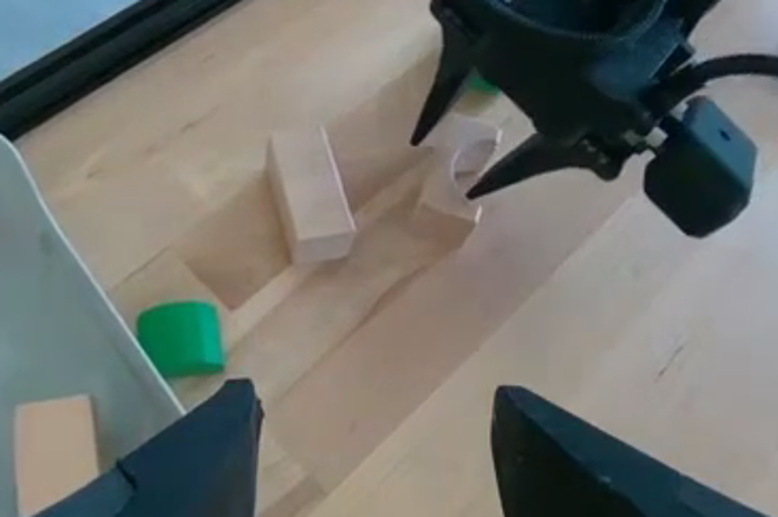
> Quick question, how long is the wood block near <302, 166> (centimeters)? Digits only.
6.6
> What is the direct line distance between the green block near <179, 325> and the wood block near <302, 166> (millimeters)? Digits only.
99
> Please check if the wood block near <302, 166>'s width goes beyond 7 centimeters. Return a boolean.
False
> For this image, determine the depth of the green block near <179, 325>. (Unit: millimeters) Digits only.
314
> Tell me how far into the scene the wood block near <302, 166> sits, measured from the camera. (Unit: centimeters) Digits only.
34.1
